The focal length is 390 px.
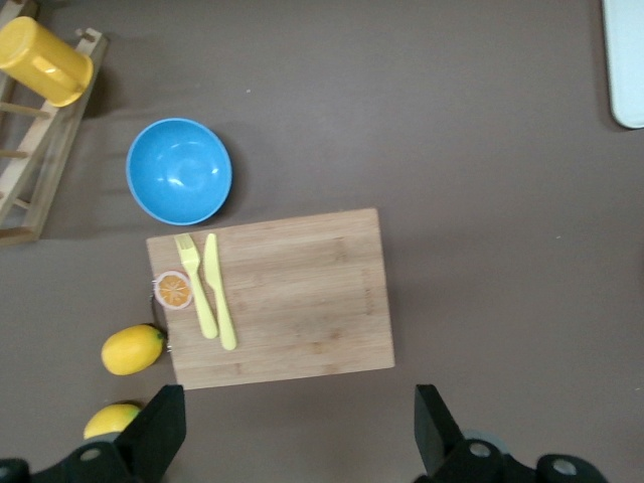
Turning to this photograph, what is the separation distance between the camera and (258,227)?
0.550 meters

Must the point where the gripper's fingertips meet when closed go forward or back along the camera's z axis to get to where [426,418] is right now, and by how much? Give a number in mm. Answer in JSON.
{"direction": "back", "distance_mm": 34}

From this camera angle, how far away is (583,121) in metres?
0.526

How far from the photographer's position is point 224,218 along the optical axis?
56.1 centimetres

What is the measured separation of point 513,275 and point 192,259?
463mm

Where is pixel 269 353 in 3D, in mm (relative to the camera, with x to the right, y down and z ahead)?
(-84, 161, 582)

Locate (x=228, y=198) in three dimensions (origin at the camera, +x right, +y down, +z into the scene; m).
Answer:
(-0.137, -0.067, 0.557)

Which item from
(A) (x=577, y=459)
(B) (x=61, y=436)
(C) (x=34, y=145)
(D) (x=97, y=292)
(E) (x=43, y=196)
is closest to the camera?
(A) (x=577, y=459)

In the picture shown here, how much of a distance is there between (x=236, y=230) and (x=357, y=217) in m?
0.171

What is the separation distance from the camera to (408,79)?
0.524 meters

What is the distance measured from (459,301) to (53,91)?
1.948 ft

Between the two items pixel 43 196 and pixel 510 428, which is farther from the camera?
pixel 510 428

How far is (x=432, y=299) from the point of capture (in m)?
0.572

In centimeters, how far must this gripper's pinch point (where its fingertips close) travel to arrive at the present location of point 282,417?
49.5

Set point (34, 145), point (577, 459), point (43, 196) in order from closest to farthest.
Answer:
point (577, 459)
point (34, 145)
point (43, 196)

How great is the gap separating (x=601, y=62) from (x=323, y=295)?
0.487 metres

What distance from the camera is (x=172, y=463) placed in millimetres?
630

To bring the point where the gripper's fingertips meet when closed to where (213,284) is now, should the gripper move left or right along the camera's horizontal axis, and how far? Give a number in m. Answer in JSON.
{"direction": "left", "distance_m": 0.150}

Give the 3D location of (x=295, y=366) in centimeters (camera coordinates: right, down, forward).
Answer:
(-4.5, 18.1, 58.4)

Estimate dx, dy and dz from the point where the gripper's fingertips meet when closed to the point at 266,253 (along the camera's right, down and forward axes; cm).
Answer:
(-7.3, -5.2, 39.1)

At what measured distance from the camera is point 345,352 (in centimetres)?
57.9

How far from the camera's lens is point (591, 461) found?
60.8cm

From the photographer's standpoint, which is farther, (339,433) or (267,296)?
(339,433)

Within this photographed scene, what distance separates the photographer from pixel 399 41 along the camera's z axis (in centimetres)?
51.6

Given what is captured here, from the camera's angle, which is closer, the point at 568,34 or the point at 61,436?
the point at 568,34

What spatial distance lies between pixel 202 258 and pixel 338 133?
26.0 cm

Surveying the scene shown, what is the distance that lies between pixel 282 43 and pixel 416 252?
0.340m
